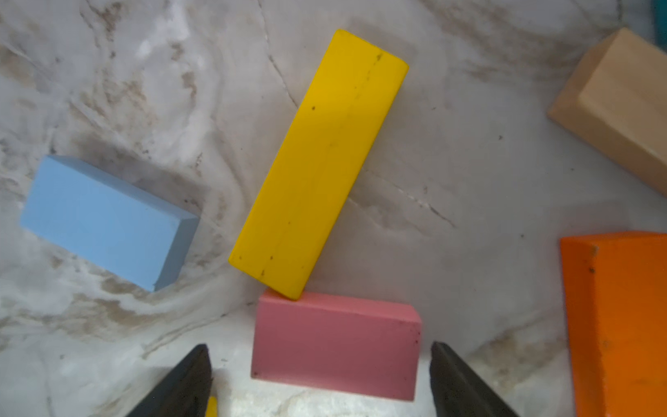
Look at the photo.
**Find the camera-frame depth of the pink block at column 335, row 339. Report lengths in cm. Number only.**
10.0

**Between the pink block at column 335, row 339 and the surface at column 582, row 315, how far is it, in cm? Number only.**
9.1

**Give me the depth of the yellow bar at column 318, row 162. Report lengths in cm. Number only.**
9.9

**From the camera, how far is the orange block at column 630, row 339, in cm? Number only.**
9.9

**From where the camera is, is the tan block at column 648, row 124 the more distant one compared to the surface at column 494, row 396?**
yep

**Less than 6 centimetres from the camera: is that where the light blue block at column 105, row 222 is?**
nope

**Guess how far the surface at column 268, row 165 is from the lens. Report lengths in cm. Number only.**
11.3

